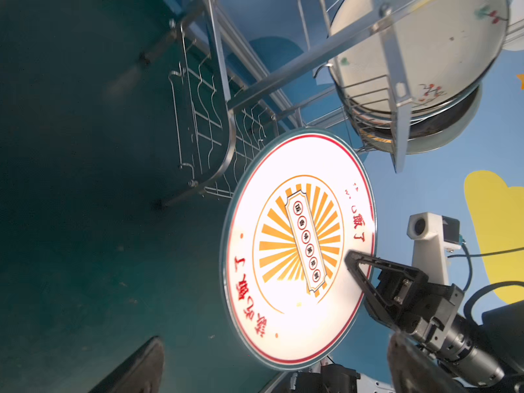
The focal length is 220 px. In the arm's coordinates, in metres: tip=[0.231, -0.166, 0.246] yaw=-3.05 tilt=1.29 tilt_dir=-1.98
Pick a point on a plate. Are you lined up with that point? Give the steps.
Plate: at (297, 251)
Going straight down, the gripper lands at: (51, 351)
Gap right in the image ~ 0.079 m
Gap up in the image ~ 0.070 m
Image right, in the arm's axes = (cos(yaw), sin(yaw)) = (cos(-3.05), sin(-3.05)) = (-0.996, -0.091)
Image up, in the arm's axes = (-sin(yaw), cos(yaw)) = (0.091, -0.996)
Move = gap right * image right + gap up * image up = 0.079 * (-0.996, -0.091) + 0.070 * (0.091, -0.996) = (-0.072, -0.077) m
New position = tip + move = (0.231, -0.166) + (-0.072, -0.077) = (0.159, -0.243) m
Length of the move = sqrt((-0.072)**2 + (-0.077)**2) = 0.105 m
Lined up (within 0.02 m)? 0.105 >= 0.02, so no
